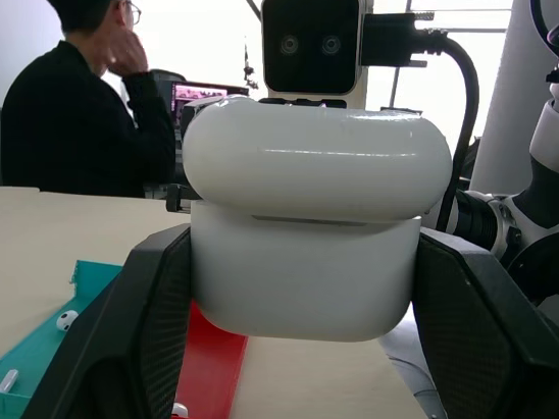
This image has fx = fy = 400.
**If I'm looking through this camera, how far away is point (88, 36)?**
34.4 inches

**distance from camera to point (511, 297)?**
2.6 inches

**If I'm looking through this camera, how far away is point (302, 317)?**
3.4 inches

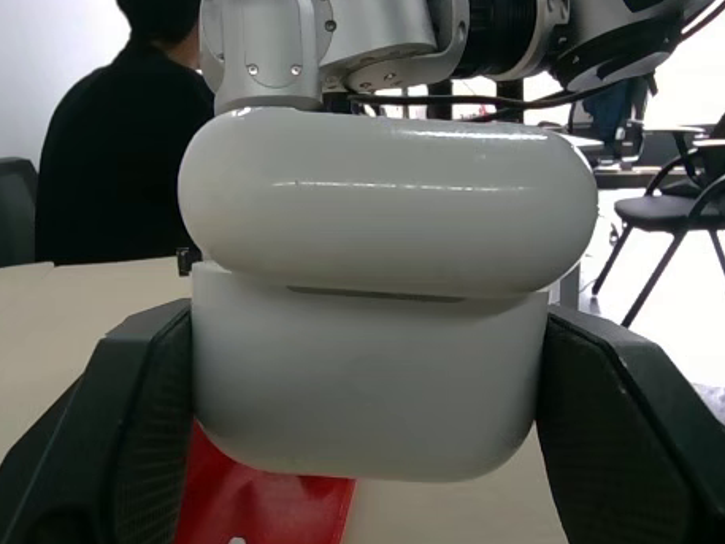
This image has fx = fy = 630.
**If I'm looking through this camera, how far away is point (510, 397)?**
3.4 inches

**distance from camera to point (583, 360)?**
3.2 inches

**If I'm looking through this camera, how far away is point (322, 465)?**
3.5 inches

